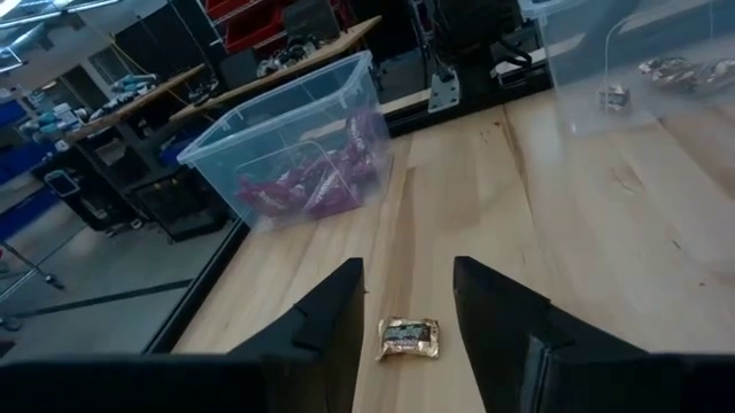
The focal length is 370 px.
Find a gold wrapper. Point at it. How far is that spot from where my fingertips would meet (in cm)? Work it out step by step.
Where the fingertips would meet: pixel (404, 274), depth ≈ 11.0 cm
Gold wrapper: pixel (409, 336), depth ≈ 27.7 cm
Forward = object depth − fingertip depth = 27.7 − 11.0 = 16.7 cm
Right of the fingertips ≈ 1.9 cm
Down from the fingertips ≈ 7.6 cm
Total distance = √(forward² + right² + down²) = √(16.7² + 1.9² + 7.6²) = 18.4 cm
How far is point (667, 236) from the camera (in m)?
0.27
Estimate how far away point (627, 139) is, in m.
0.37
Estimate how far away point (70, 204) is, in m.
3.45
